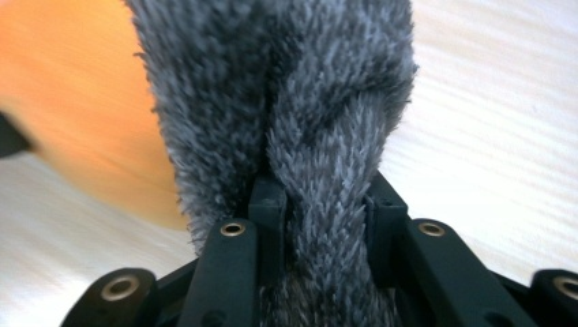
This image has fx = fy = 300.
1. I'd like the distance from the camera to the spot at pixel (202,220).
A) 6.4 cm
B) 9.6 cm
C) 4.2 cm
B) 9.6 cm
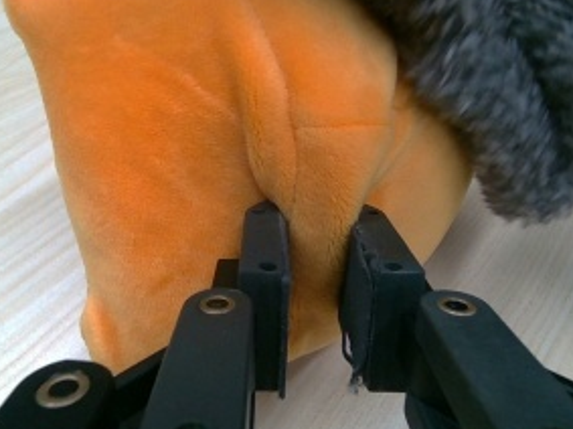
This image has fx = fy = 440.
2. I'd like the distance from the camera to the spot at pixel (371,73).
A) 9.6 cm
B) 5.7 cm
A) 9.6 cm
